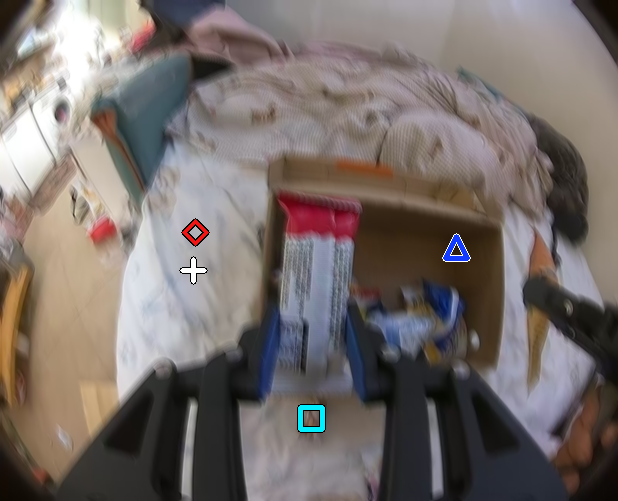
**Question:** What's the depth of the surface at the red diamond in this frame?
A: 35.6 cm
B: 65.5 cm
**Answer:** A: 35.6 cm

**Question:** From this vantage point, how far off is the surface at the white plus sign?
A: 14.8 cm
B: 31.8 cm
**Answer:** B: 31.8 cm

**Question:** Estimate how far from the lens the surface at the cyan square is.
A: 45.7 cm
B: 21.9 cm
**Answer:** B: 21.9 cm

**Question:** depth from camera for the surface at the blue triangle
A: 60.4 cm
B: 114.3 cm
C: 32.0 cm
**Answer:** C: 32.0 cm

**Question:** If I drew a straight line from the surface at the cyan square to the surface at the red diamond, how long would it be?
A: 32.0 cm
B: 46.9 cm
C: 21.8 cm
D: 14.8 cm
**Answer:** A: 32.0 cm

